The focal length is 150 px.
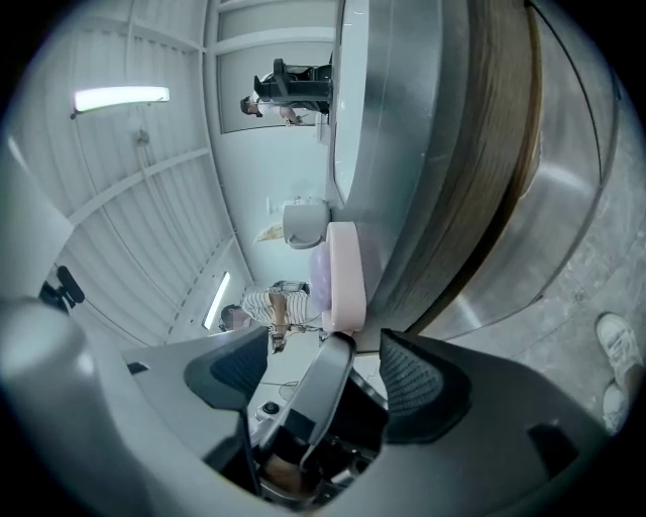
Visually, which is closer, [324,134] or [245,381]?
[245,381]

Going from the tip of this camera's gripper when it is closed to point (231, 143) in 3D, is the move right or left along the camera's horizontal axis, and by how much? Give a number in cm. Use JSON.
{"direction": "left", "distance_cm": 161.3}

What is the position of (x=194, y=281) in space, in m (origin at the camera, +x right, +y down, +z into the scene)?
(-2.360, 0.364, 2.231)

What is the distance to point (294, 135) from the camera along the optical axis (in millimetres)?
2039

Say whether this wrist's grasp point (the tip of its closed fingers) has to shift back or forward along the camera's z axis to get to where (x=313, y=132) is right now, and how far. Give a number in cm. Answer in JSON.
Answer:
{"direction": "forward", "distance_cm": 191.3}

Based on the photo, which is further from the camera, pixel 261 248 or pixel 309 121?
pixel 261 248

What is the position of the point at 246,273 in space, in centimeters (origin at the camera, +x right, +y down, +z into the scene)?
(-223.6, 34.6, 404.9)

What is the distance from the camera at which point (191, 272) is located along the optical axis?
2145 mm

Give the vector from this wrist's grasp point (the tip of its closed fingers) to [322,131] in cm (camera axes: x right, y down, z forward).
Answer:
(-2.9, -190.6, 168.0)

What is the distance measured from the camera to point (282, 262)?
3914mm

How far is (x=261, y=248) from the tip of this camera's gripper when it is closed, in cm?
385.6

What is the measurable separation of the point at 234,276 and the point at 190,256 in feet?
5.226

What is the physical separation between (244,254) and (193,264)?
1539 mm

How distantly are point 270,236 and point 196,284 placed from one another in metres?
2.965

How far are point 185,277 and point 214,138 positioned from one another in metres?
2.452

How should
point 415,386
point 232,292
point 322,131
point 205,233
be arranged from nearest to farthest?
point 415,386 → point 322,131 → point 205,233 → point 232,292

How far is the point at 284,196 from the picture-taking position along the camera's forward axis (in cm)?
276.1

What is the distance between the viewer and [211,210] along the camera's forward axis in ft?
8.371

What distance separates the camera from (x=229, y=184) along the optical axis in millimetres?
2492

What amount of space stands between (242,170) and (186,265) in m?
1.947

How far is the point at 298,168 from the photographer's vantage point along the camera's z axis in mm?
2409

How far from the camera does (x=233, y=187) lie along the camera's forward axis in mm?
2546

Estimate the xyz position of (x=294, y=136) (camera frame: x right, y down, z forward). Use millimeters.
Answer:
(-503, -2032, 2047)

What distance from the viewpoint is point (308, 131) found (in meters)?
2.008

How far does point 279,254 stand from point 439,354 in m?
3.909

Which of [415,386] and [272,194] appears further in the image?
[272,194]

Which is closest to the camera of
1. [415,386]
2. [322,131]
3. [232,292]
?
[415,386]
